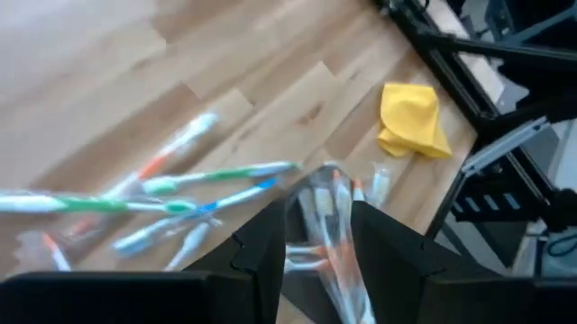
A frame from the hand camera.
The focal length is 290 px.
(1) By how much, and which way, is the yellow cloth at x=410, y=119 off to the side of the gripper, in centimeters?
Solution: That's 18.4 centimeters to the right.
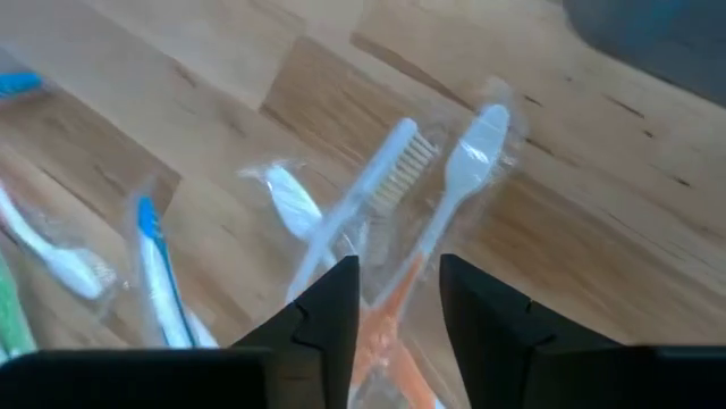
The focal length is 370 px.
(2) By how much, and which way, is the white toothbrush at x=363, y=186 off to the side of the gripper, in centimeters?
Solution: That's 1.3 centimeters to the left.
